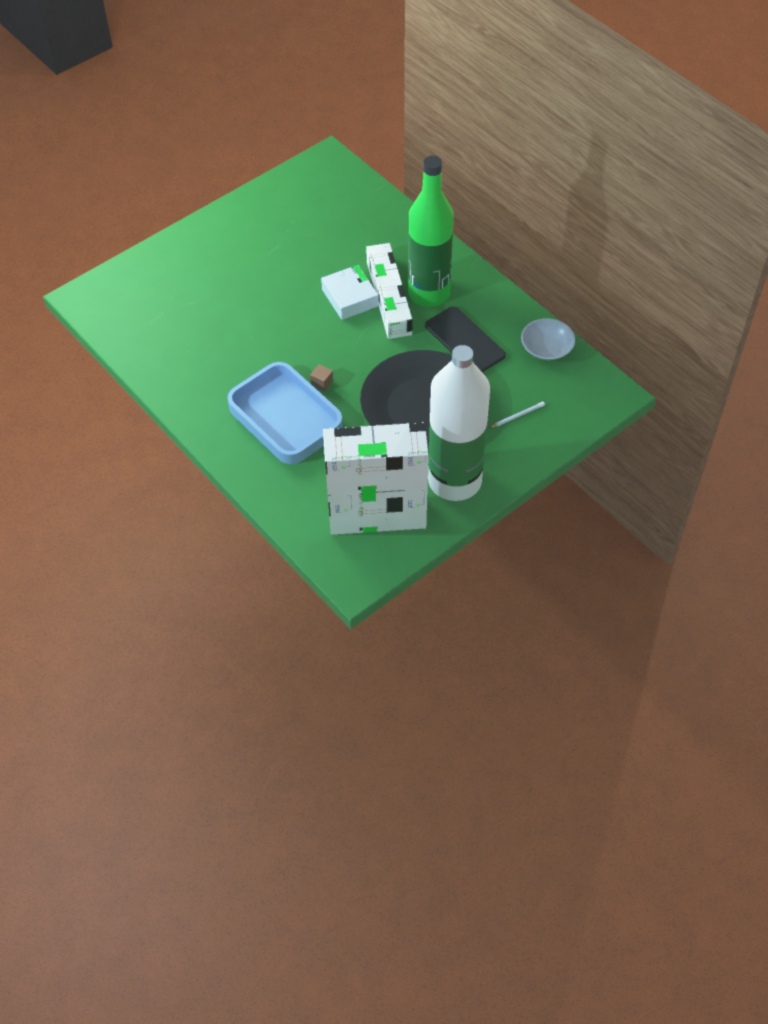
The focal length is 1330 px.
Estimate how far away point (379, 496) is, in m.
2.036
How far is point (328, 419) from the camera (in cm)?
224.1
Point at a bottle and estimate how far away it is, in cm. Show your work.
Location: (458, 427)
Endpoints: (430, 421), (486, 424)
Span in pixels = √((486 − 430)² + (424 − 421)²) = 56 px
Physical span ≈ 8.4 cm
Distance = focal length × physical span / span in pixels = 1330 × 8.4 / 56 = 199.5 cm
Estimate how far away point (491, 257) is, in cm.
281.4
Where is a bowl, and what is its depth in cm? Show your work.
Location: (548, 339)
Endpoints: (521, 339), (574, 339)
Span in pixels = 574 − 521 = 53 px
Physical span ≈ 9.2 cm
Distance = focal length × physical span / span in pixels = 1330 × 9.2 / 53 = 230.9 cm
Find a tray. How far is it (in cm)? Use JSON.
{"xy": [284, 412], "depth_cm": 225.0}
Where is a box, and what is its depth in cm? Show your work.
Location: (376, 477)
Endpoints: (327, 481), (427, 475)
Span in pixels = √((427 − 327)² + (481 − 475)²) = 100 px
Physical span ≈ 15.0 cm
Distance = focal length × physical span / span in pixels = 1330 × 15.0 / 100 = 199.5 cm
